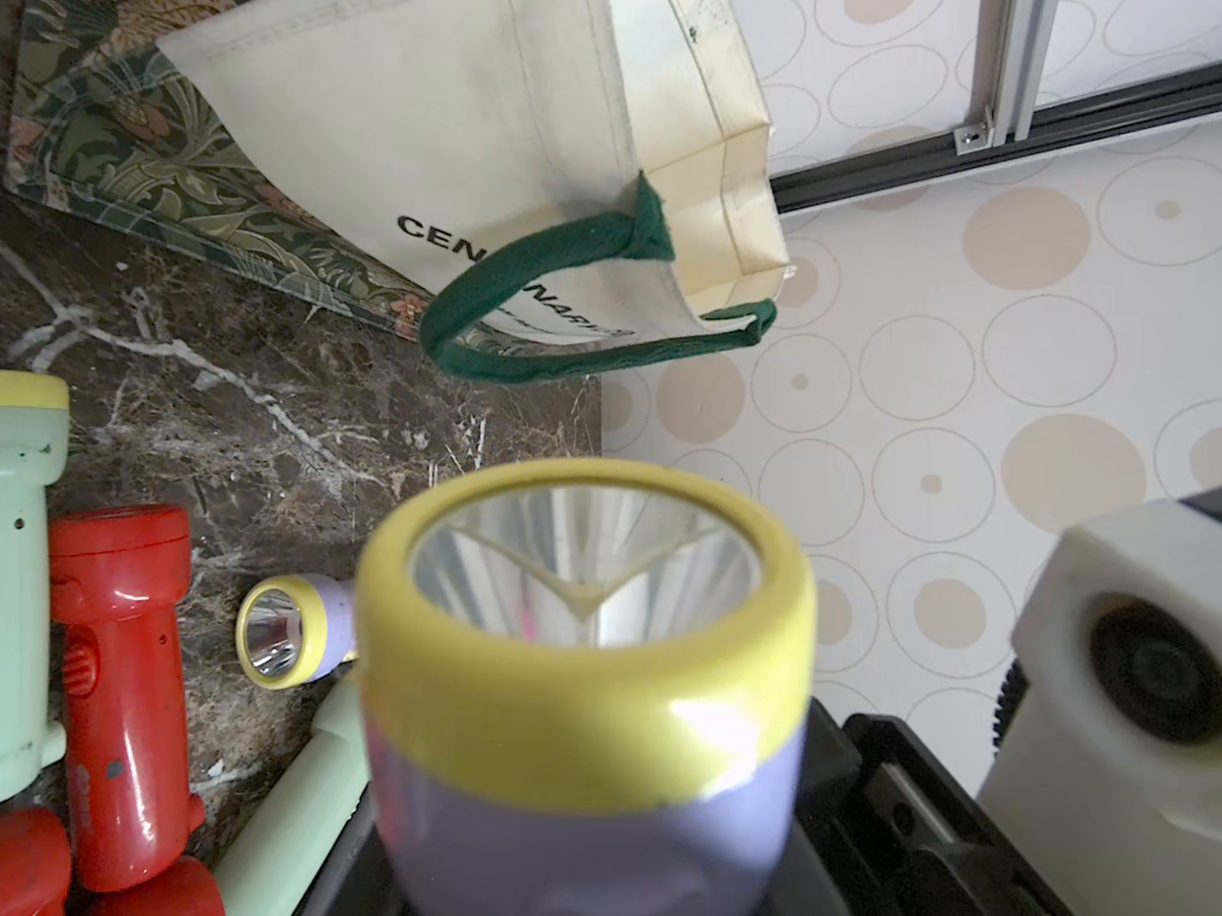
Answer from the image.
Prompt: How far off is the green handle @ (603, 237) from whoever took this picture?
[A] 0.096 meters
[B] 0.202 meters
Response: B

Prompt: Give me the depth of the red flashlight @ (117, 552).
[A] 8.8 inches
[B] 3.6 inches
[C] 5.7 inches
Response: A

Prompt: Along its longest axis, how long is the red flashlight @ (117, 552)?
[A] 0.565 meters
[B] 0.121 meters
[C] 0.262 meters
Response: B

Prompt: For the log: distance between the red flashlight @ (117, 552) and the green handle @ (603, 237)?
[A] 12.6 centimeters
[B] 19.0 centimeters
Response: B

